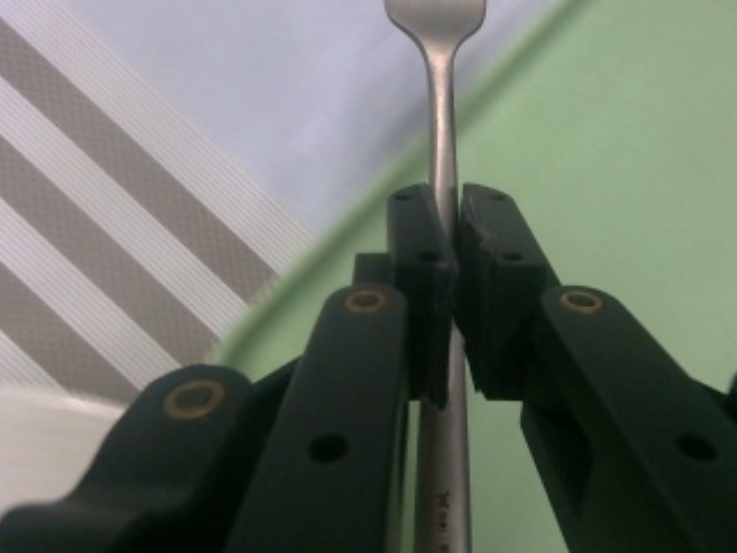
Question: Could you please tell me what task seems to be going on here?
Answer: Gripping a utensil to move it

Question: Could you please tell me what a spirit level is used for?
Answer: A spirit level is used to check whether a surface is perfectly horizontal or vertical.

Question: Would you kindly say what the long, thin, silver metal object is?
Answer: It is a piece of metal cutlery that looks like a fork.

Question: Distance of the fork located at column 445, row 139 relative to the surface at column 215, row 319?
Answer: 7.7 centimetres

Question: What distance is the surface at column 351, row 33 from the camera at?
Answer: 15.6 centimetres

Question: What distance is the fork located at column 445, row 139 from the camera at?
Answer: 11.0 centimetres

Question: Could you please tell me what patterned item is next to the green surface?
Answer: A striped placemat or cloth

